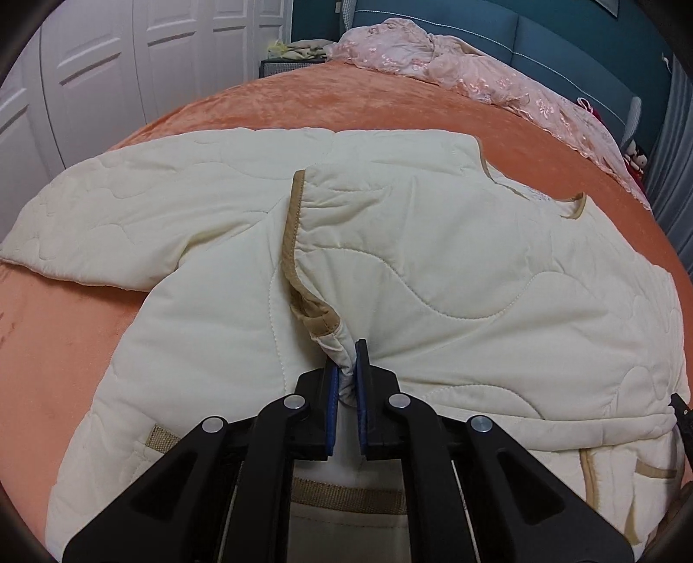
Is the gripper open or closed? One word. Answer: Closed
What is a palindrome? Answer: A palindrome is a word or phrase that reads the same forwards and backwards.
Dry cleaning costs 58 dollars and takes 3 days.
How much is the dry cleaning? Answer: 58 dollars
Tell me how far into the scene the point at (416,219) sits, measured from the camera. Answer: 5.6 inches
Find the distance between the point at (316,206) and the camera. Answer: 5.6 inches
Please report the distance between the lens and the cream quilted jacket at (455,269). Answer: 5.1 inches
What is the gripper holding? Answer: It is holding the brown-trimmed edge of a cream quilted jacket.
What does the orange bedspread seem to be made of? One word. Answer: Fabric
